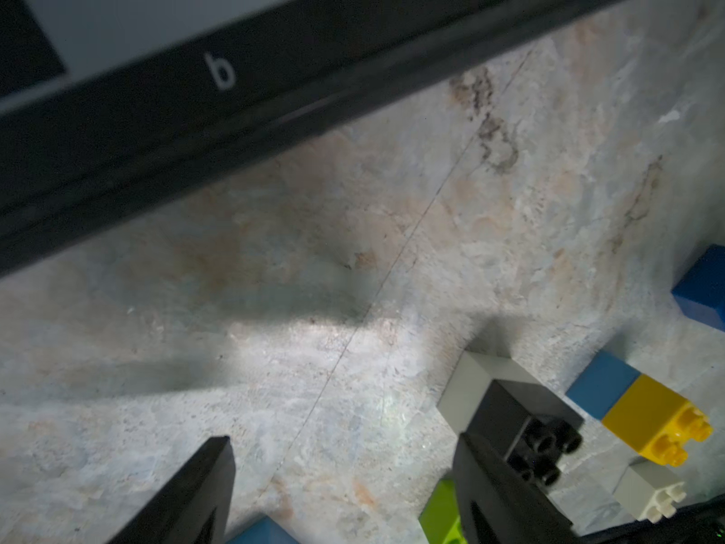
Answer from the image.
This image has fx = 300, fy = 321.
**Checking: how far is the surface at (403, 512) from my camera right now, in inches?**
Approximately 6.8 inches.

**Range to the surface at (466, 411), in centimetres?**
Its depth is about 13.5 centimetres.

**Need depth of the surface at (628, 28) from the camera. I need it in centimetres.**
Somewhere near 11.5 centimetres.

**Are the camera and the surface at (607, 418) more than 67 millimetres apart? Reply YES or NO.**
YES

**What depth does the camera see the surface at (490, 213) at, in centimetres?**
The camera is 12.3 centimetres from the surface at (490, 213).

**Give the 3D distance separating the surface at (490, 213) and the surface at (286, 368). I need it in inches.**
roughly 3.8 inches

